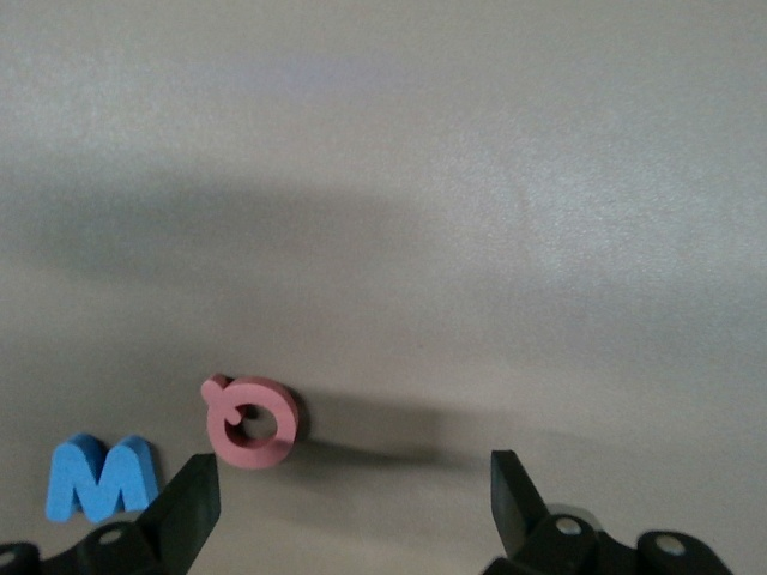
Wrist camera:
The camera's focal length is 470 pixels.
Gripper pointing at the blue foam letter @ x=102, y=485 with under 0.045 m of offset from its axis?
No.

